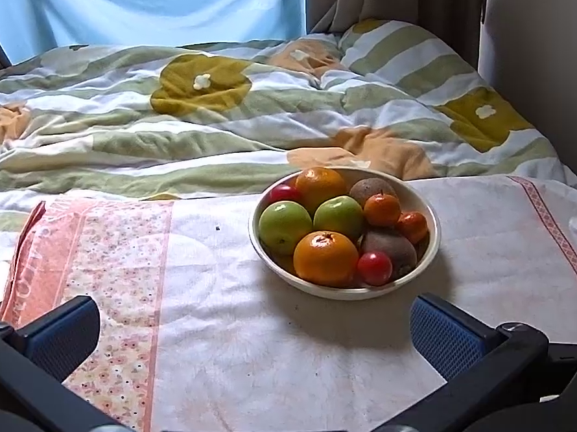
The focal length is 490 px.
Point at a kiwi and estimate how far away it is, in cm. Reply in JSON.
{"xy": [385, 241], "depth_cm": 45.8}
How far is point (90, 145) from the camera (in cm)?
102.6
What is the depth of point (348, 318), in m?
0.440
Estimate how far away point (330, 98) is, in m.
1.098
